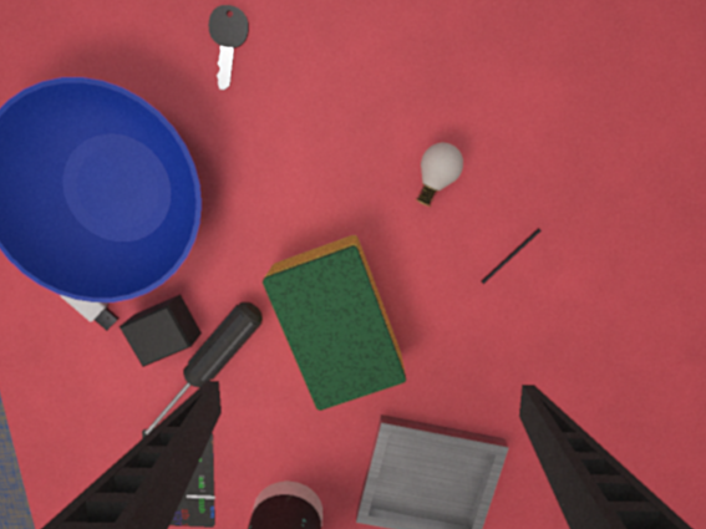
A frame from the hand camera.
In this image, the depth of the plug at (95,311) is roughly 0.365 m.
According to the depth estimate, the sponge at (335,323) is 0.331 m from the camera.
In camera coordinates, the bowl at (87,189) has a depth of 0.348 m.
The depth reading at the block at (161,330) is 0.347 m.
